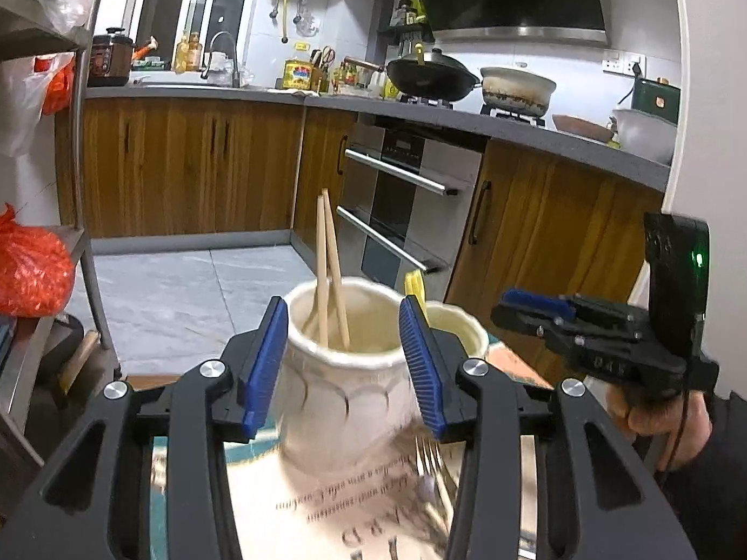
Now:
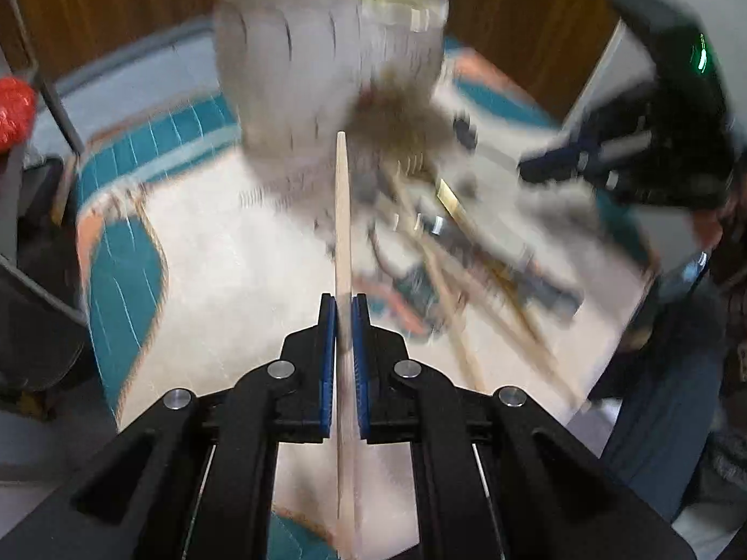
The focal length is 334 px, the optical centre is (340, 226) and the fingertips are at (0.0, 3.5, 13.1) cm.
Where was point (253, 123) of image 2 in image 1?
[298, 442]
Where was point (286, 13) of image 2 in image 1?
[347, 387]
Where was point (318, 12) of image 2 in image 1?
[375, 388]
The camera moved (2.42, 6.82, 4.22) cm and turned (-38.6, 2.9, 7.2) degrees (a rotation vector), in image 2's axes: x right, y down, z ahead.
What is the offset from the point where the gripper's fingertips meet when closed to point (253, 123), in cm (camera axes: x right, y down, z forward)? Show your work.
In image 1: (298, 442)
Lens distortion: too large to triangulate
Estimated depth: about 20.2 cm
Right of the camera: about -5.6 cm
Down from the camera: about -6.6 cm
Offset = (right, down, depth) - fingertips = (-5.6, -6.6, 20.2) - (0.0, 3.5, 13.1) = (-5.6, -10.1, 7.1) cm
Is that point where the fingertips would close? no
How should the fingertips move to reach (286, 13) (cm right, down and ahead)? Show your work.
In image 1: (347, 387)
Lens distortion: too large to triangulate
Estimated depth: about 13.6 cm
Right of the camera: about -2.6 cm
Down from the camera: about -10.3 cm
Offset = (right, down, depth) - fingertips = (-2.6, -10.3, 13.6) - (0.0, 3.5, 13.1) = (-2.6, -13.8, 0.5) cm
Is that point where the fingertips would close? no
